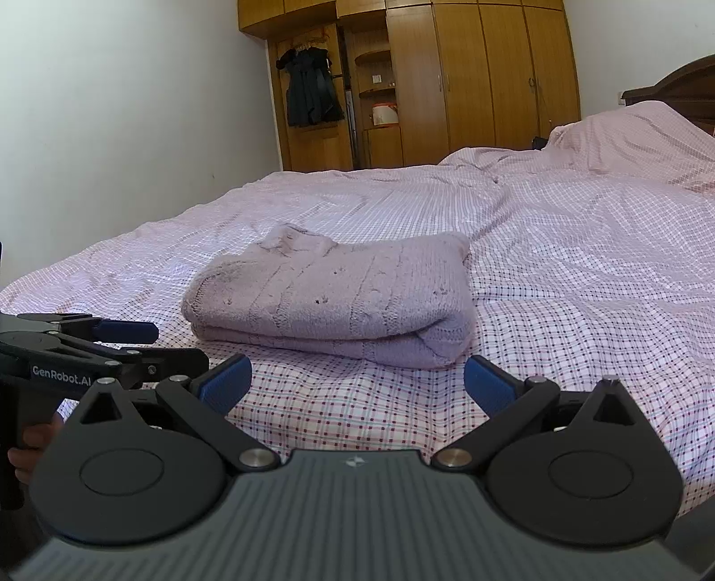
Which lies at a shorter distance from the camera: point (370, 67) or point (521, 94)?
Point (521, 94).
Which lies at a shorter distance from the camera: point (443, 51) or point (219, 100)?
Point (443, 51).
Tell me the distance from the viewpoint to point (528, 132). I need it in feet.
8.6 ft.
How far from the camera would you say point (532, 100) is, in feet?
8.2 ft.
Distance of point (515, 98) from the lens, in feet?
8.3 ft.
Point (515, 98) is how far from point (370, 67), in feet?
5.9 ft.
